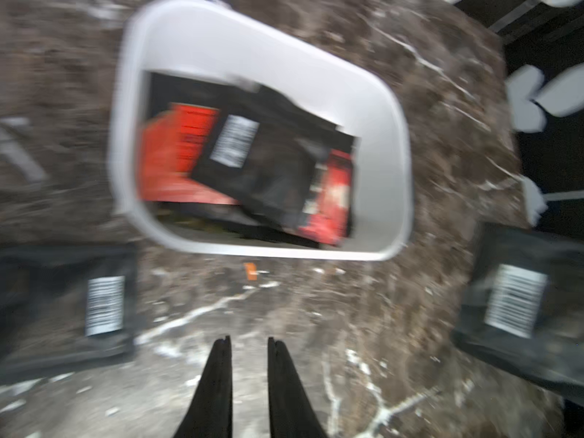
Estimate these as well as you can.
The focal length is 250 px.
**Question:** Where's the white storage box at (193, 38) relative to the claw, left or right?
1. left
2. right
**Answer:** 1

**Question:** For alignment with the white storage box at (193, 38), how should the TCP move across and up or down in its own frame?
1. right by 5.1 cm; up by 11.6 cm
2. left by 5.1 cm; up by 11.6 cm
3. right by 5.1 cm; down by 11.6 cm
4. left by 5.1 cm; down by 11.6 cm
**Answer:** 2

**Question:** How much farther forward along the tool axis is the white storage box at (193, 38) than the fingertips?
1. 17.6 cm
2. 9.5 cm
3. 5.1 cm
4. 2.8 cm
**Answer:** 1

